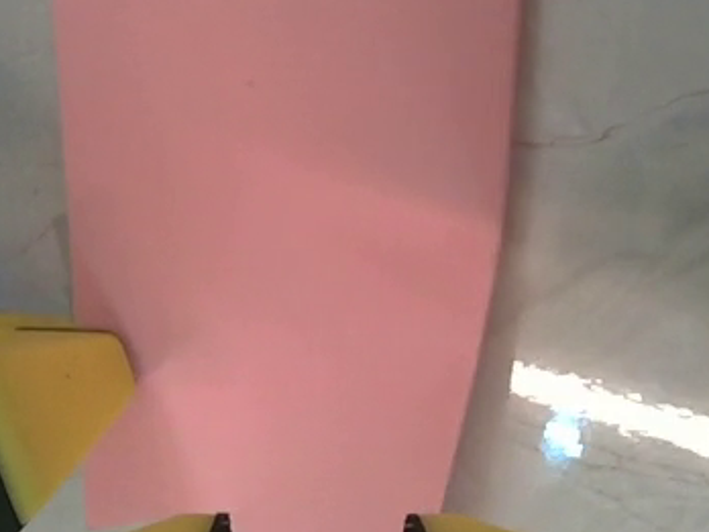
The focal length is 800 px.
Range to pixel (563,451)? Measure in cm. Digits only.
13.8
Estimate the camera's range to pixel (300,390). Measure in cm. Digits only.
16.6
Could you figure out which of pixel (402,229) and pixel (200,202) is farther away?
pixel (200,202)
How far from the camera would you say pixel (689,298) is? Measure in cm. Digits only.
11.9
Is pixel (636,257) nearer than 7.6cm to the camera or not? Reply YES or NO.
NO
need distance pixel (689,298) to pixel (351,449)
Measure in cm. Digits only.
7.3
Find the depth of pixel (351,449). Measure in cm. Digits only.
16.3
